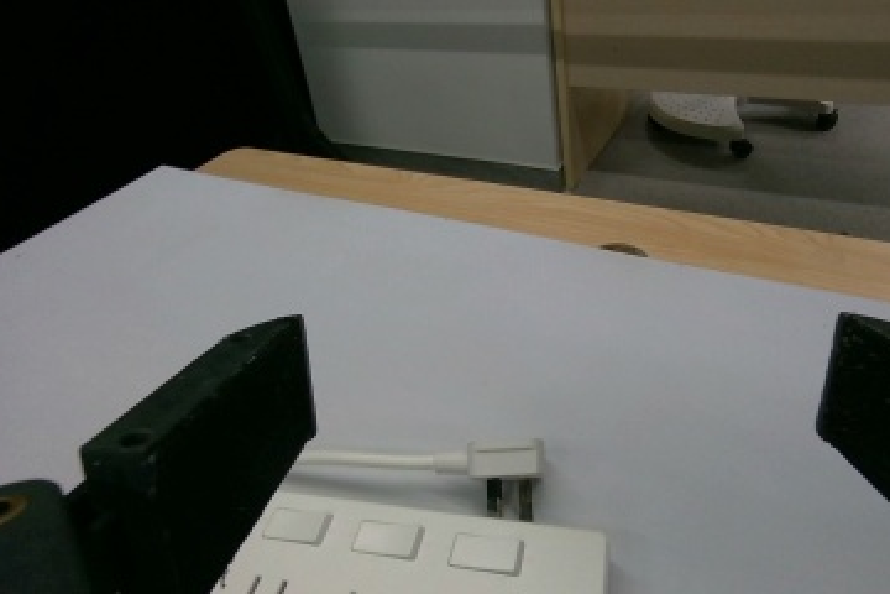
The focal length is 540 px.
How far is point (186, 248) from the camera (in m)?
0.477
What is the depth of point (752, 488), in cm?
25.4
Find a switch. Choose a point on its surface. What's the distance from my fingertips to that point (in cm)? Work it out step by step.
Where the fingertips would meet: at (558, 328), depth ≈ 11.2 cm
Switch: at (485, 553), depth ≈ 22.0 cm
Forward = object depth - fingertip depth = 22.0 - 11.2 = 10.8 cm
Right of the fingertips ≈ -2.1 cm
Down from the fingertips ≈ 9.9 cm
Straight-line distance = √(forward² + right² + down²) = √(10.8² + (-2.1)² + 9.9²) = 14.8 cm
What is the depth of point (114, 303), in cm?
42.8
